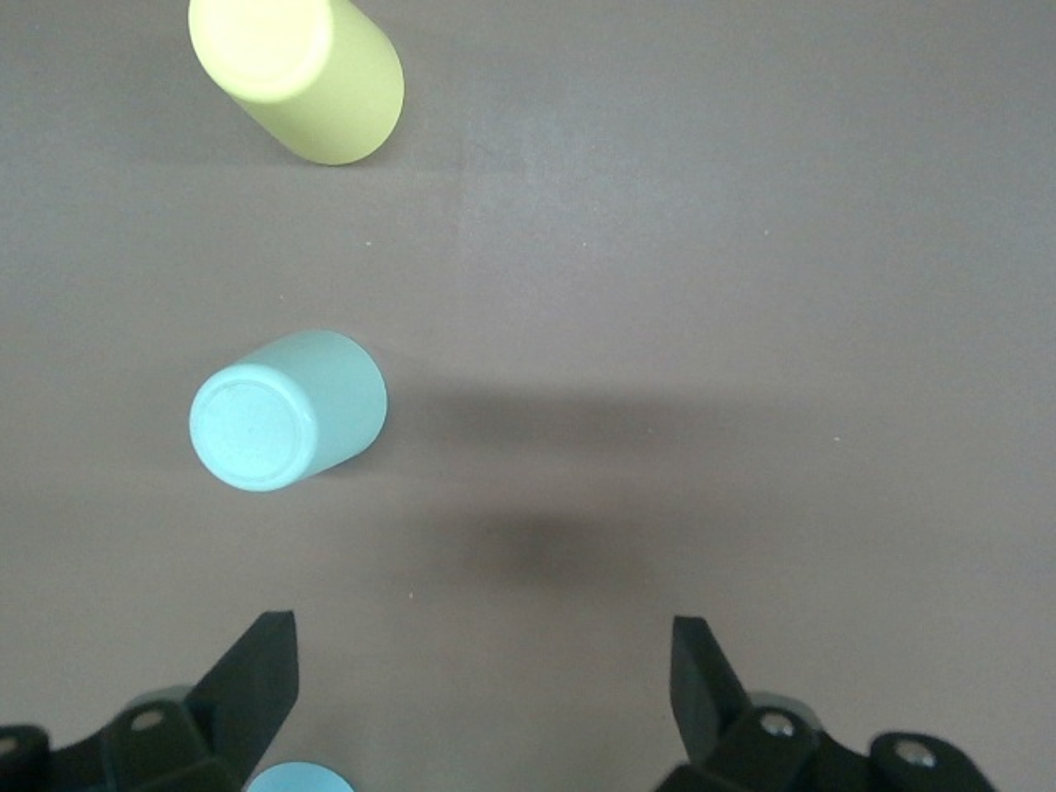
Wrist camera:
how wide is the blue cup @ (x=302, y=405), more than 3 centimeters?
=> yes
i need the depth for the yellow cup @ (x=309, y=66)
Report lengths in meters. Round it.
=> Roughly 0.25 meters from the viewpoint.
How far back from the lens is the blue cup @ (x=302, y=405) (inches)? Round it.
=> That's 11 inches.
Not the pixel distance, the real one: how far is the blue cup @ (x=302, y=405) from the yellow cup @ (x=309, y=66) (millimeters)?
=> 134 millimeters or so.
